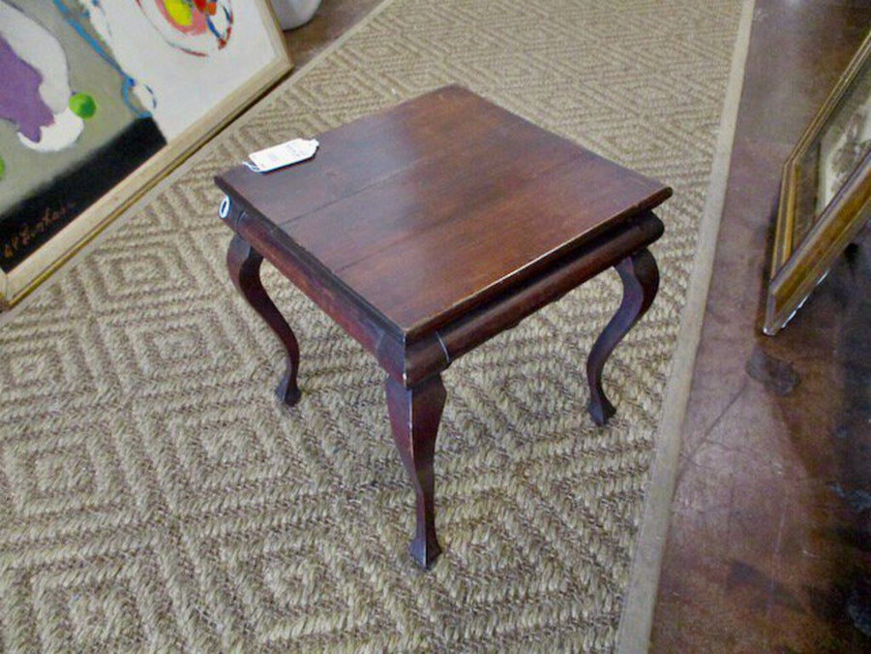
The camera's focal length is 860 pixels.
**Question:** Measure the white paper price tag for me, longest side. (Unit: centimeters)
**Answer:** Around 8.4 cm.

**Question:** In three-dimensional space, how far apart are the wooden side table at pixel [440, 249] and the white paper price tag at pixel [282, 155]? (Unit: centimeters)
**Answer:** Around 24.2 cm.

